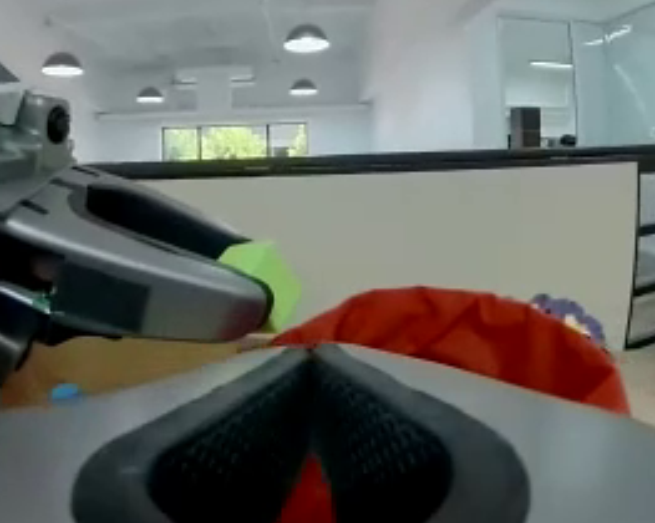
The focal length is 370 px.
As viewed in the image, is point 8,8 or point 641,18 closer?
point 641,18

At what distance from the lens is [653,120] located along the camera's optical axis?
2.719m

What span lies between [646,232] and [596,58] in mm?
3562

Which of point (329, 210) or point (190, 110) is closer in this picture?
point (329, 210)

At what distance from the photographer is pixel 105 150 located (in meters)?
5.495

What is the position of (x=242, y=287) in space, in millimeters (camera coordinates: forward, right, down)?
(135, -30, 10)

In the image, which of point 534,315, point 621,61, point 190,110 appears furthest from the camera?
point 190,110

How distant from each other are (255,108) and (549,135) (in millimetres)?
4232

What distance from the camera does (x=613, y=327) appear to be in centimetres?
84.7

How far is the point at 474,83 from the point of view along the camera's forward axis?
2998mm

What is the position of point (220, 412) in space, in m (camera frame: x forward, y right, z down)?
(0.079, -0.022, 0.032)

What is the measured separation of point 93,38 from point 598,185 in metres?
6.513

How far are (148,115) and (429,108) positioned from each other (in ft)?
14.814

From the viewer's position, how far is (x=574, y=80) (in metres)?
3.148

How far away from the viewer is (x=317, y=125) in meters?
5.618

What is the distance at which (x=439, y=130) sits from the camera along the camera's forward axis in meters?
3.779

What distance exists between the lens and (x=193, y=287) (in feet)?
0.408

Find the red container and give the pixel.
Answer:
[452,359]
